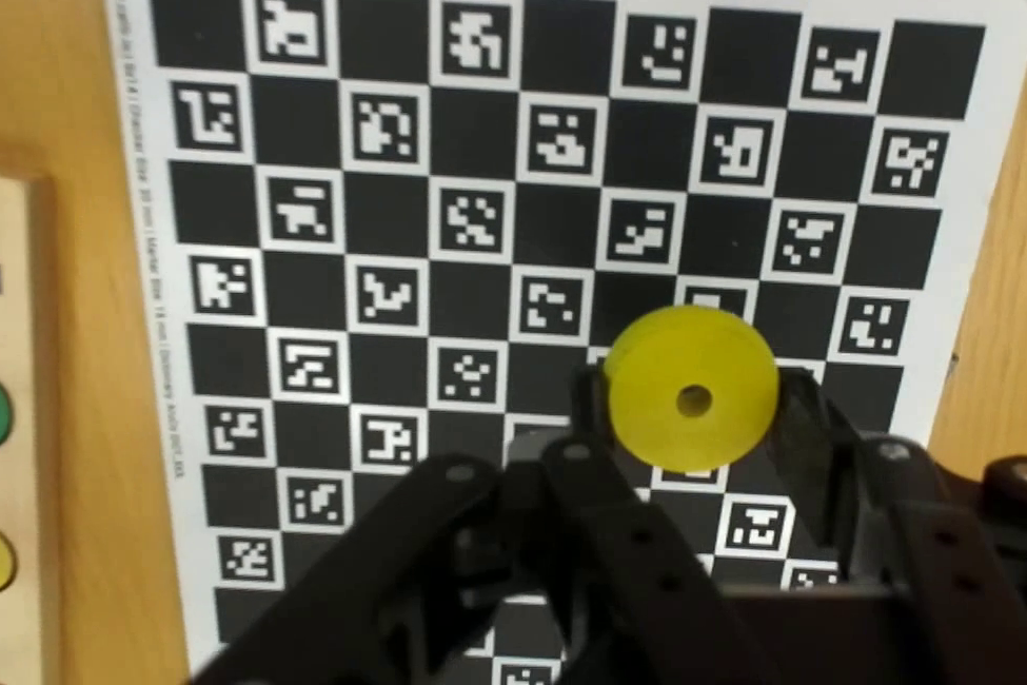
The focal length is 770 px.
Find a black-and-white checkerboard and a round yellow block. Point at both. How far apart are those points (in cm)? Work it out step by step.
Black-and-white checkerboard: pixel (379, 210), depth ≈ 18.1 cm
Round yellow block: pixel (691, 347), depth ≈ 15.6 cm
Difference in the image plane ≈ 7.5 cm
Depth difference = 18.1 − 15.6 = 2.5 cm
Straight-line distance = √(difference in the image plane² + depth difference²) = √(7.5² + 2.5²) = 7.9 cm
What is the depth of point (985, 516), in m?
0.12
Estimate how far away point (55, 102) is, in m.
0.18
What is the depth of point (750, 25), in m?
0.17
